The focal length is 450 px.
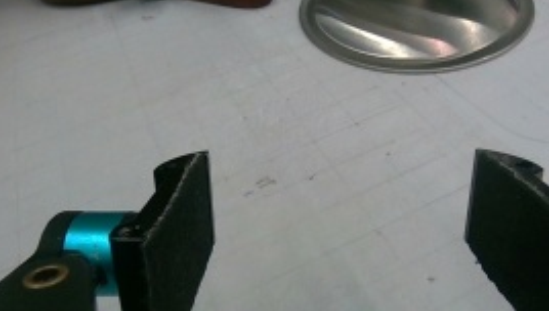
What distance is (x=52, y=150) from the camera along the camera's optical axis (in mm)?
245

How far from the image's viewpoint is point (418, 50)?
0.253m

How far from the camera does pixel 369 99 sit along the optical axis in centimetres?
23.6

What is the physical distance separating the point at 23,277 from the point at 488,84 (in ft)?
0.747

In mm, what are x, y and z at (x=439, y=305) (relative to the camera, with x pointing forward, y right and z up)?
(156, 59, -54)

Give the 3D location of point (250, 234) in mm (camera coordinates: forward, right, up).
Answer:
(189, -10, -34)

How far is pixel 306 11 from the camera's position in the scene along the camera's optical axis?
0.987ft

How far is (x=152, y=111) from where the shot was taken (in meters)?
0.255

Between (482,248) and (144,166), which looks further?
(144,166)

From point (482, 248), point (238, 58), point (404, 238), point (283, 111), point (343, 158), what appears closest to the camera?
point (482, 248)

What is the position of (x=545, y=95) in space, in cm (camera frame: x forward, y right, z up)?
(21.8, 13.7, 3.1)

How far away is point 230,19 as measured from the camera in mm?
312

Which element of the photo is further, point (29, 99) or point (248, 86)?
point (29, 99)

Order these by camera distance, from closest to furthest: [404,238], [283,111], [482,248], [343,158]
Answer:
[482,248] → [404,238] → [343,158] → [283,111]

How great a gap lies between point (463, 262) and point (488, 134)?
7.2 centimetres

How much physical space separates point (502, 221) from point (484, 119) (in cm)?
14.1

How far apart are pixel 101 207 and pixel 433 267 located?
150 mm

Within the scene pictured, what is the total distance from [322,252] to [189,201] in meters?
0.099

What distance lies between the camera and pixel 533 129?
0.204m

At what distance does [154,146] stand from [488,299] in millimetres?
170

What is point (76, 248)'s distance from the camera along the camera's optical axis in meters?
0.076

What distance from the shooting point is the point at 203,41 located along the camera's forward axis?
0.976 feet

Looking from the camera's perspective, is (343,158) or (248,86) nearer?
(343,158)
